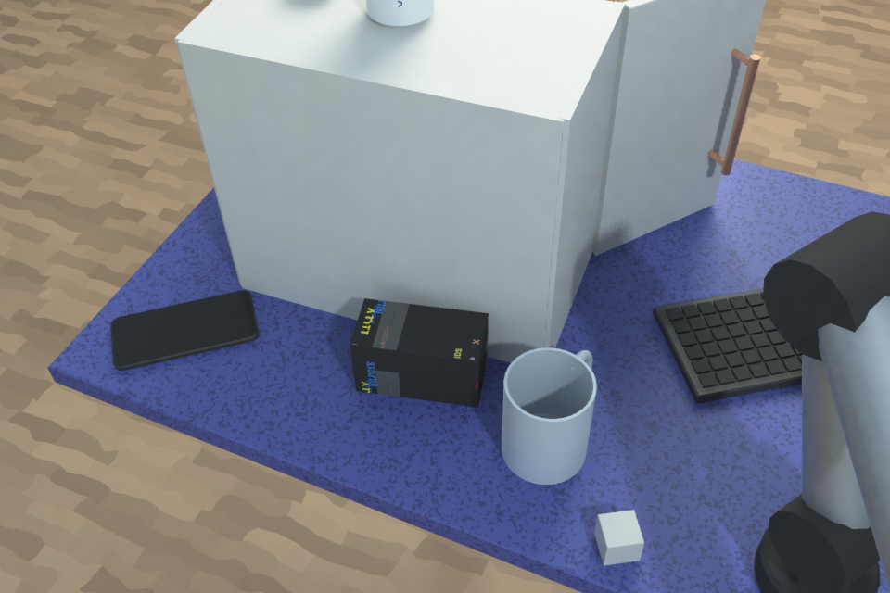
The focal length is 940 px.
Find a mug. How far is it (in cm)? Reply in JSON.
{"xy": [548, 397], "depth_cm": 96.0}
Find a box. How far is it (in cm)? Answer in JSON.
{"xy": [420, 352], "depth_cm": 94.4}
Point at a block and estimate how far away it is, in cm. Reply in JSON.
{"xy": [618, 537], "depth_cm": 85.1}
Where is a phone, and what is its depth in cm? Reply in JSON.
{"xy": [183, 330], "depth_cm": 106.4}
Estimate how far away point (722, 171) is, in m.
1.100
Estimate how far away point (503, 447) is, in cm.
93.6
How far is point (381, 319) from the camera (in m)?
0.975
